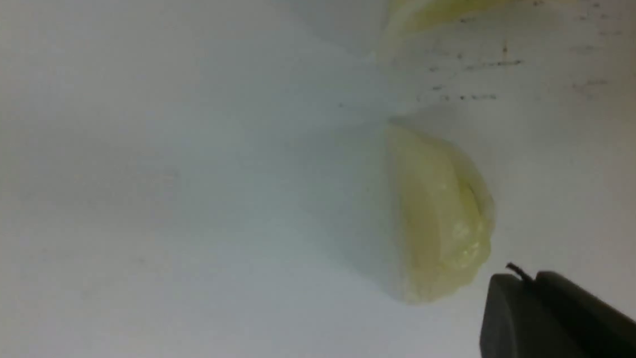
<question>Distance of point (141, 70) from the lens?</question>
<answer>16.3 cm.</answer>
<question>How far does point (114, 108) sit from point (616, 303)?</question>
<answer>18.1 cm.</answer>
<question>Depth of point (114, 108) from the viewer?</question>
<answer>16.6 cm.</answer>
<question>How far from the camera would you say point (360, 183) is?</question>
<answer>16.8 cm.</answer>
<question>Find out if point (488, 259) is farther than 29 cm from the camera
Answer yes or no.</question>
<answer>No.</answer>
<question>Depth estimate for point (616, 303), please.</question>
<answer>17.4 cm.</answer>
